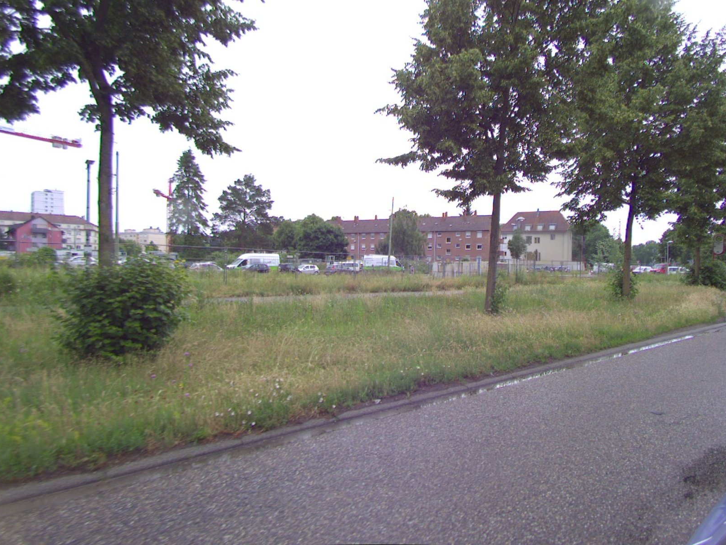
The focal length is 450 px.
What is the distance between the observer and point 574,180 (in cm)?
2041

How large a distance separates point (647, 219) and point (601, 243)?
2667 cm

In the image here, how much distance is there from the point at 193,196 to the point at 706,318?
7327 cm

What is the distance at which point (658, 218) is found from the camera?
21401 millimetres

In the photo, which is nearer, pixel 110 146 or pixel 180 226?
pixel 110 146

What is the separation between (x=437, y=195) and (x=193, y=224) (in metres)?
67.7

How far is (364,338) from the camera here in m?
8.89

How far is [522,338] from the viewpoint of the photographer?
834 centimetres

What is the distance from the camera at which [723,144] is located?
16.8 m

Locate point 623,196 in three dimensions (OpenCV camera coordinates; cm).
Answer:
(1159, -322, 1953)

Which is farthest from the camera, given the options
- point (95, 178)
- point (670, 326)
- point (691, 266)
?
point (691, 266)

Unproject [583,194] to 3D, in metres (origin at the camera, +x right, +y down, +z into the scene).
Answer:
(10.04, -3.43, 20.07)

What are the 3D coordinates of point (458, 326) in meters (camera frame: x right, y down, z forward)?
(1.72, 0.92, 8.01)

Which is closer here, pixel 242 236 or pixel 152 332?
pixel 152 332

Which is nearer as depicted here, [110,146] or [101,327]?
[101,327]

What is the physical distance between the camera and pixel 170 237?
73.7 meters

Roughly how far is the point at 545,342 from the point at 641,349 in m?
2.28

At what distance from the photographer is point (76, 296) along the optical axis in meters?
6.85

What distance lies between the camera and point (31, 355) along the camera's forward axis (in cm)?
735

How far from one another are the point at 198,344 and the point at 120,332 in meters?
1.55

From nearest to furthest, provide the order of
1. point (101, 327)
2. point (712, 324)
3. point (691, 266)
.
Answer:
point (101, 327) < point (712, 324) < point (691, 266)

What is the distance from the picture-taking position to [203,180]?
2953 inches

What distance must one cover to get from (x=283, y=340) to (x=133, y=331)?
99.3 inches
